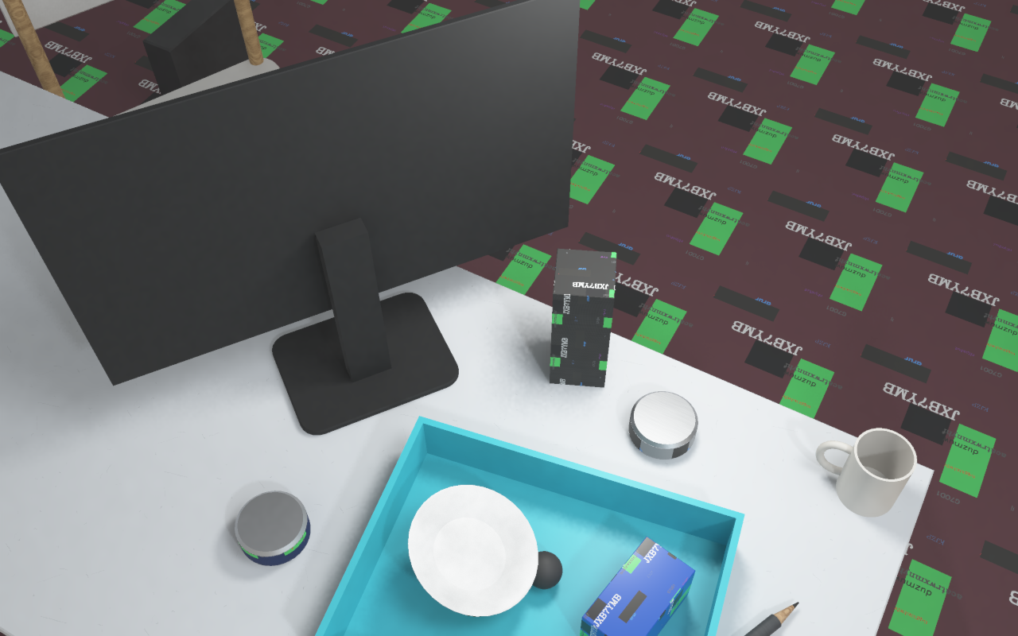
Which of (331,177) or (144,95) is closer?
(331,177)

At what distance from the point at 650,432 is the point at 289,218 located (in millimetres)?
510

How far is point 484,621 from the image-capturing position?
47.12 inches

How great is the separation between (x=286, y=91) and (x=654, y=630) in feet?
2.25

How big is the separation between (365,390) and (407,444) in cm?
15.2

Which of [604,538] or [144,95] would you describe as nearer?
[604,538]

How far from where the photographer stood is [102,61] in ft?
9.26

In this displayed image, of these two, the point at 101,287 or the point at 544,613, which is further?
the point at 544,613

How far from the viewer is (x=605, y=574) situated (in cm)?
123.0

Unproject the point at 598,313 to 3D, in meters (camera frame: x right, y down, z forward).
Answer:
(0.107, -0.005, 1.265)

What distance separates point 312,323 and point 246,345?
0.09 m

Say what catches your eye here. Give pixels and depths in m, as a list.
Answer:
- can [662, 424]: 1.315 m
- mug [880, 461]: 1.293 m

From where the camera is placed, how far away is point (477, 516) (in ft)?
3.99

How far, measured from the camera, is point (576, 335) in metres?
1.30

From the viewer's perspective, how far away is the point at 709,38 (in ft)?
9.37

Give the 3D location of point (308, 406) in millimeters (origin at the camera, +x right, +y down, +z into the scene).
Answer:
(-259, 115, 1366)

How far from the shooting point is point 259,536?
4.030 ft

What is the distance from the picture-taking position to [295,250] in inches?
47.13
